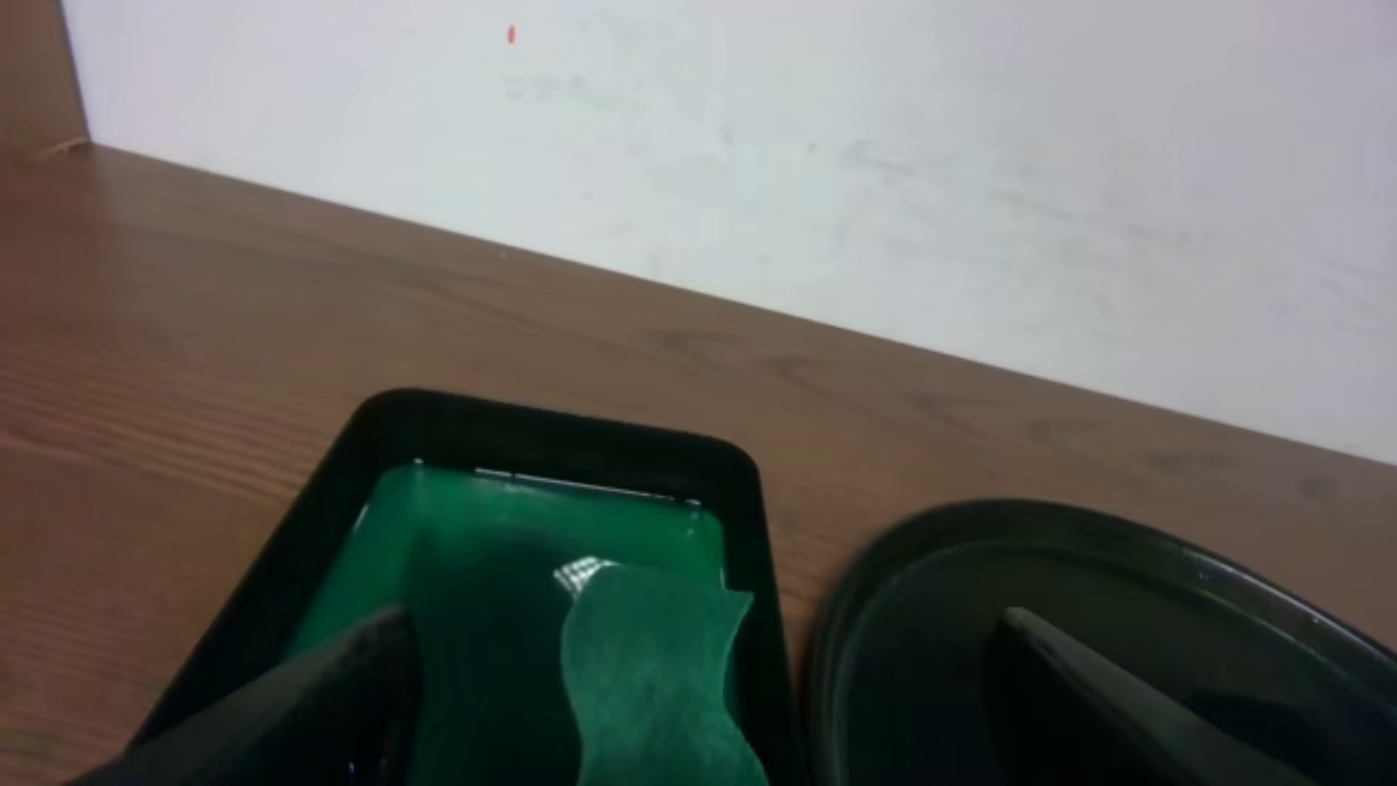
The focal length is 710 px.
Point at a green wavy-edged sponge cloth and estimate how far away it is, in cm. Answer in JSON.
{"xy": [653, 677], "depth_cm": 24.8}
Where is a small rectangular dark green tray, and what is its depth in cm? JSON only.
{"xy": [751, 514], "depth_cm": 33.4}
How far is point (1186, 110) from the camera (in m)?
0.514
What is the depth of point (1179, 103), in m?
0.513
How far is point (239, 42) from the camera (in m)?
0.550
